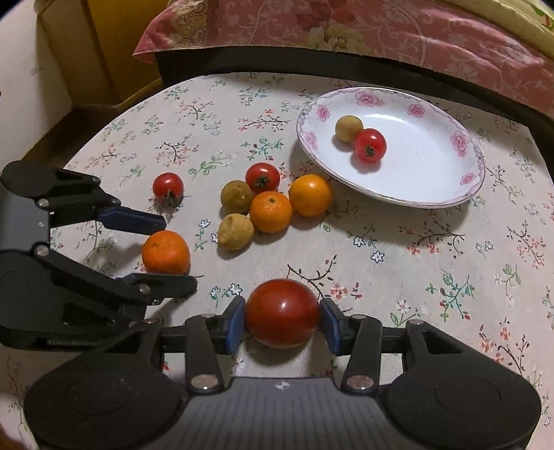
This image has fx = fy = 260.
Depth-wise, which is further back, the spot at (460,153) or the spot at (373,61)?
spot at (373,61)

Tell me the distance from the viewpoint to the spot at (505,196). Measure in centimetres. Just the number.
20.1

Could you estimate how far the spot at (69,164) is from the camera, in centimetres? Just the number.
29.6

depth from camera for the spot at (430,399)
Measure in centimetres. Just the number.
4.2

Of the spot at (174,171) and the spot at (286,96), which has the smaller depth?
spot at (174,171)

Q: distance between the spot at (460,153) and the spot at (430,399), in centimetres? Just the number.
25.5

